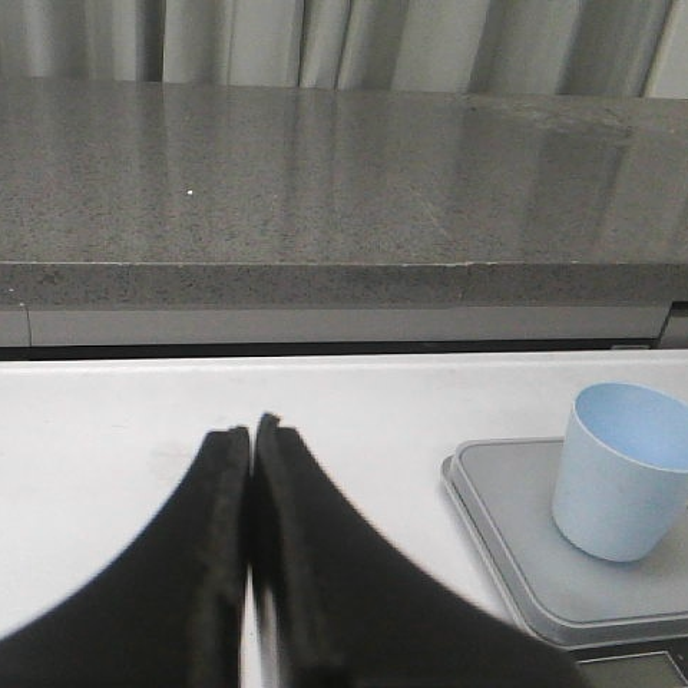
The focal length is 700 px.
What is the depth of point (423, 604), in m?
0.069
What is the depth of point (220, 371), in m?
0.610
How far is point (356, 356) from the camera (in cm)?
64.2
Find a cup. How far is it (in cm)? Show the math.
Position in the image: (629, 469)
Endpoints: (613, 560), (651, 388)
Apparent size = sqrt((651 - 613)^2 + (560 - 388)^2) = 176 px
True size ≈ 10.1 cm
Distance from the camera = focal length * true size / apparent size = 700 * 10.1 / 176 = 40.2 cm
